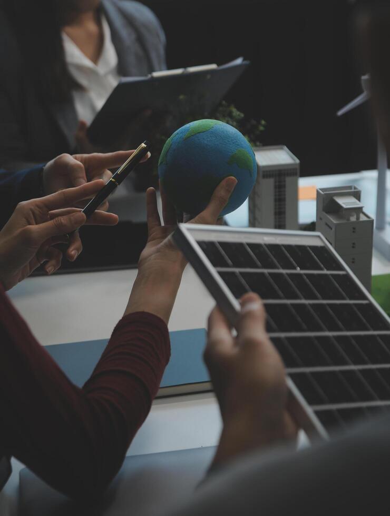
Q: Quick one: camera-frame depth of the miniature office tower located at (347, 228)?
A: around 111.7 centimetres
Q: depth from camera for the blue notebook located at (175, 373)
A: around 105.2 centimetres
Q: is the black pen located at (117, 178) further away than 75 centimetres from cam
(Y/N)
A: Y
